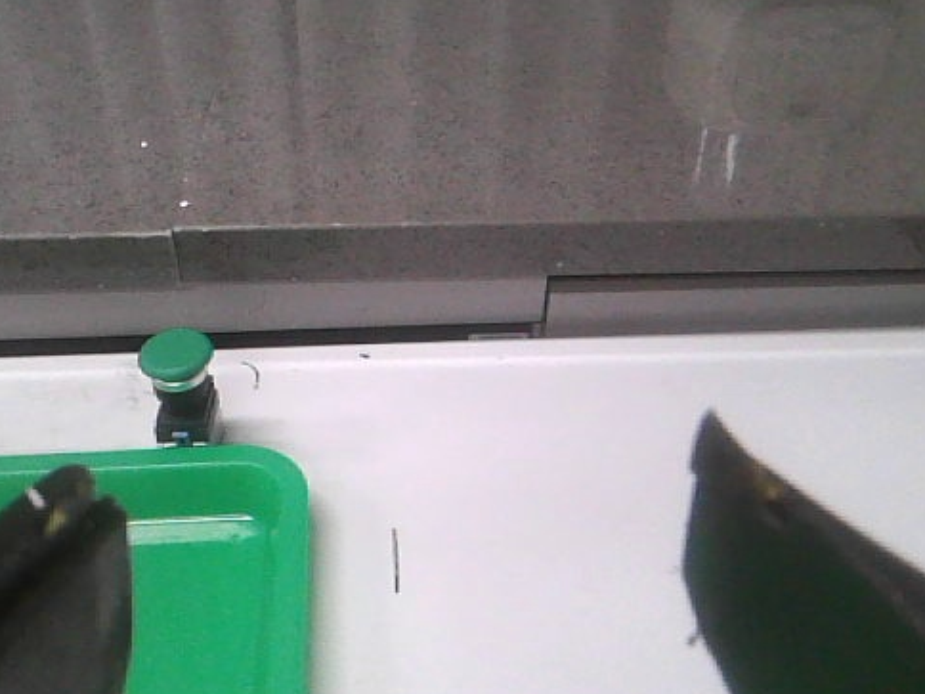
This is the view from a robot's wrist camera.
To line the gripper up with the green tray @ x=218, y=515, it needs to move 8.9 cm to the left.
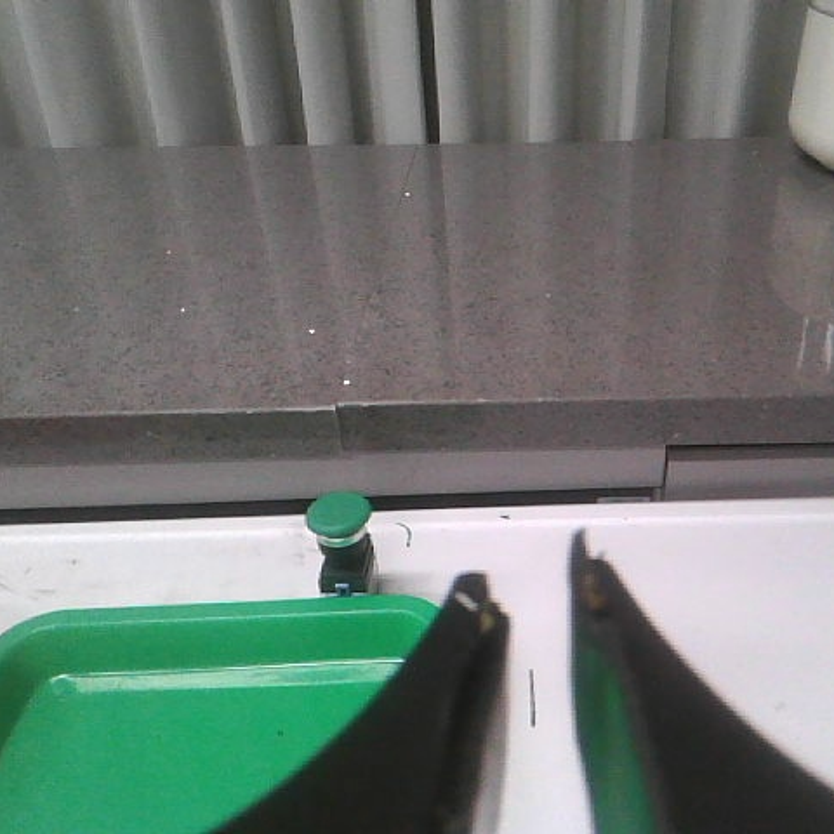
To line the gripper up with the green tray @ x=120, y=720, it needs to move 22.1 cm to the left.
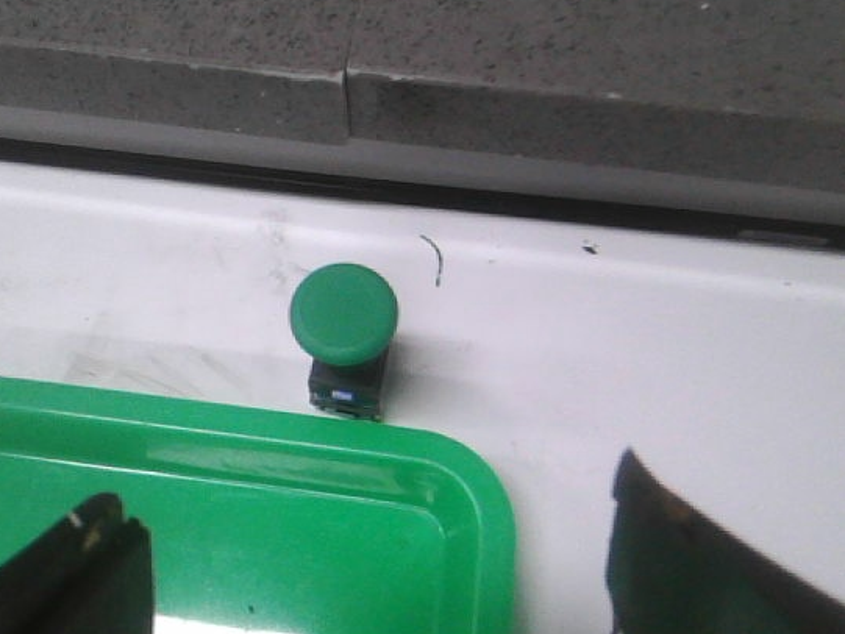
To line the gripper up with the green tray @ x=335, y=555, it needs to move 1.4 cm to the left.
